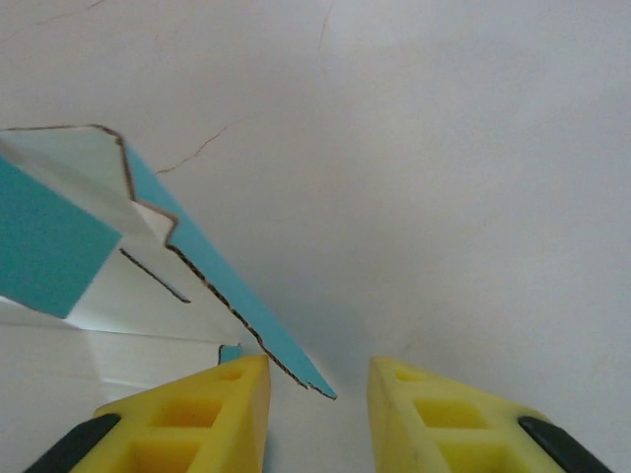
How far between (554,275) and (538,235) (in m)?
0.018

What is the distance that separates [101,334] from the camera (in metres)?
0.203

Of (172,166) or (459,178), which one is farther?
(172,166)

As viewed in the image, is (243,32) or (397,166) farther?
(243,32)

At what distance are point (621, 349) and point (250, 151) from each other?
18.6cm

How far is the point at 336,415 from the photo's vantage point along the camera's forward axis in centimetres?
16.0

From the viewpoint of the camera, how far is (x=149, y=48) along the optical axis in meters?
0.261

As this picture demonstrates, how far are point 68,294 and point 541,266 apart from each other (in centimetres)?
16.3

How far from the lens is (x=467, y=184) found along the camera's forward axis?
17.5cm

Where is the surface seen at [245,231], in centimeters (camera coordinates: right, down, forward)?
(-3.5, -0.3, 19.8)

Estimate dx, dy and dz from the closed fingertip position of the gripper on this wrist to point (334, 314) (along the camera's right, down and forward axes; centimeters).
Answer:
(0.8, 0.1, 7.9)

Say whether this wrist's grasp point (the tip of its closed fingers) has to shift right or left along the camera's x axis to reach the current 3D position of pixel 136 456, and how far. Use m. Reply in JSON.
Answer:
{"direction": "left", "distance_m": 0.029}

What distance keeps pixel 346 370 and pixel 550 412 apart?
7.7 centimetres

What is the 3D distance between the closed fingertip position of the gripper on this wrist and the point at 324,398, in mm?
78

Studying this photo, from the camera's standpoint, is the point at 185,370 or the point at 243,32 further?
the point at 243,32

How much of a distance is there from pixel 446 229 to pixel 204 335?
0.123m

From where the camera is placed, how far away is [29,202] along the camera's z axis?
0.234 feet

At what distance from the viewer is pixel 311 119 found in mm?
208

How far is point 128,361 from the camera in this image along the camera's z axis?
0.194 meters

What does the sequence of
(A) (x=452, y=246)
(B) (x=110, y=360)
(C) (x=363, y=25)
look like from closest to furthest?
(A) (x=452, y=246)
(B) (x=110, y=360)
(C) (x=363, y=25)

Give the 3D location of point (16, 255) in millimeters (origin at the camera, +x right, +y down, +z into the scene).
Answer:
(-54, 3, 70)

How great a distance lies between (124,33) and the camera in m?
0.273

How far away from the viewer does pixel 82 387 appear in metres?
0.196

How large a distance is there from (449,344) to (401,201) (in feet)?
0.218

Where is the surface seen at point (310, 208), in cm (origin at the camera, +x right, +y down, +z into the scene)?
(-0.2, -1.4, 19.3)

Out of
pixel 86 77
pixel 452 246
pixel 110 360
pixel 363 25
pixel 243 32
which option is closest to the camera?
pixel 452 246

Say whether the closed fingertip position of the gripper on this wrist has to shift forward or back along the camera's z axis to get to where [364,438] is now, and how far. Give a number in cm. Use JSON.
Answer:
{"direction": "forward", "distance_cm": 6.1}
